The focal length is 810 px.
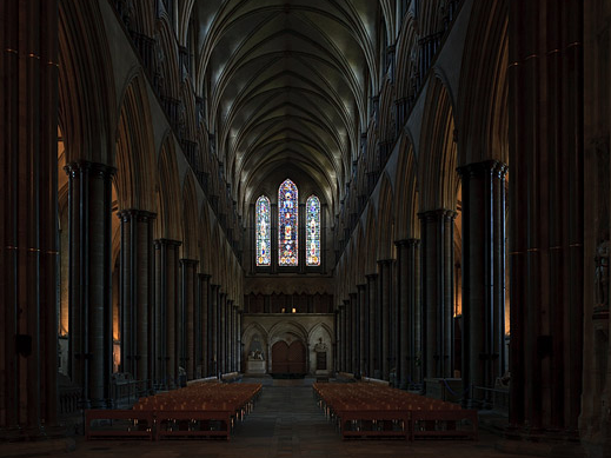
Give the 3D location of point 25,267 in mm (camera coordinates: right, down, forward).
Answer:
(-4623, 641, 13189)

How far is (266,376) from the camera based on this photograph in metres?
63.3

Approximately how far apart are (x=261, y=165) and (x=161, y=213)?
3470 cm

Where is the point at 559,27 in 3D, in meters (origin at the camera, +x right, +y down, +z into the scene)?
(4.18, -3.31, 13.38)

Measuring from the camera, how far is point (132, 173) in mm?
24772

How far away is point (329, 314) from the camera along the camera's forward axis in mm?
66677

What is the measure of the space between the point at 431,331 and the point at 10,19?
55.5 ft

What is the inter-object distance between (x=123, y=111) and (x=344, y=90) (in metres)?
26.3

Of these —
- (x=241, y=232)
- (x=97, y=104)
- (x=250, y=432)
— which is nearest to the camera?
(x=250, y=432)

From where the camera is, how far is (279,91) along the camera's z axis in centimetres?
5159

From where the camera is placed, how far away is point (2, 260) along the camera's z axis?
12907 millimetres

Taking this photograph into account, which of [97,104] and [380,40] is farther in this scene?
[380,40]

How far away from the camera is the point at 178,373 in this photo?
103 ft

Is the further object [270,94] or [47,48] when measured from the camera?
[270,94]

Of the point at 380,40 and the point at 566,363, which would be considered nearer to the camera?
the point at 566,363

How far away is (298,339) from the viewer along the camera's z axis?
66864 mm

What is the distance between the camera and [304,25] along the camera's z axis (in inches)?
1647

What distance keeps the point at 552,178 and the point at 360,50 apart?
29.5 metres

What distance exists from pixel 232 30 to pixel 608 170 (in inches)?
1236

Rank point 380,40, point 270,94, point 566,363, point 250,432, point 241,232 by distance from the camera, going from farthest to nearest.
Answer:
point 241,232 > point 270,94 > point 380,40 > point 250,432 > point 566,363

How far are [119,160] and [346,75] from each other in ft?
70.4

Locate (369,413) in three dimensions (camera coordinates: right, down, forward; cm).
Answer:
(114, 333, 1457)

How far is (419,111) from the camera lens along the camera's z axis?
26679mm
